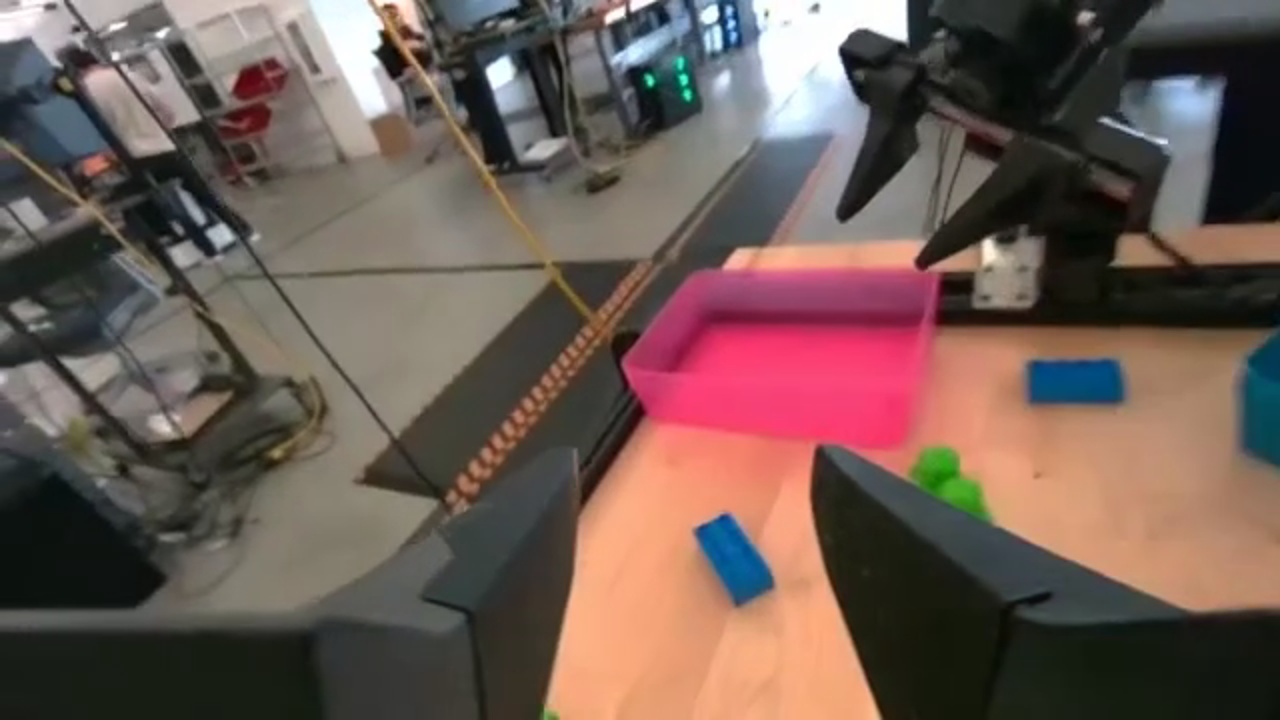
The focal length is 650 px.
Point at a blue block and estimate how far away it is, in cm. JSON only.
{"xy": [735, 559], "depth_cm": 44.6}
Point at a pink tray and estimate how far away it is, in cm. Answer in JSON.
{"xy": [781, 353], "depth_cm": 65.0}
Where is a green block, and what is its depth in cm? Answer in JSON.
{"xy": [935, 469], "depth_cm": 43.6}
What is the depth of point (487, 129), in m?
4.637
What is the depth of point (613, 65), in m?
4.556
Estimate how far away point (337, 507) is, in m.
2.110
